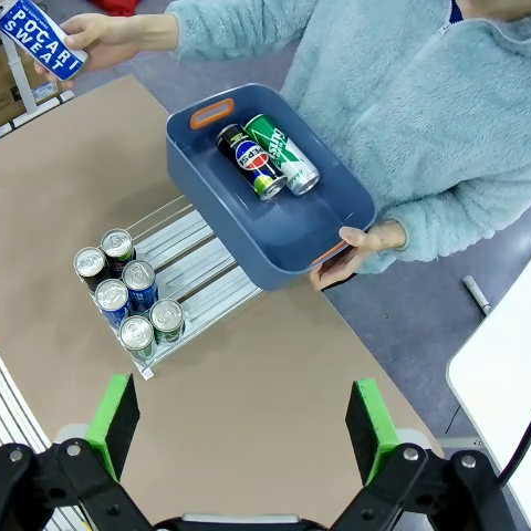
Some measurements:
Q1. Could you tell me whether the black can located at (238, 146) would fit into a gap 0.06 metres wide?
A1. yep

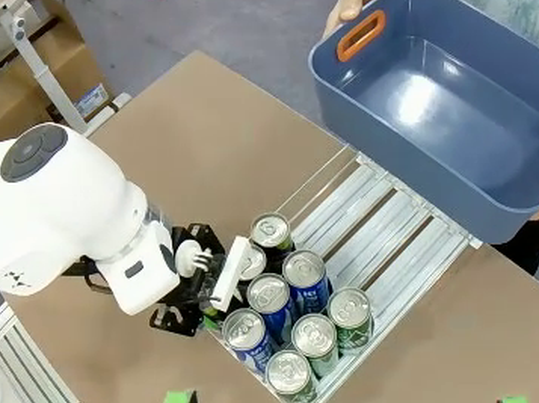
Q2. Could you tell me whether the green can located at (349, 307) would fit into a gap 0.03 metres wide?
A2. nope

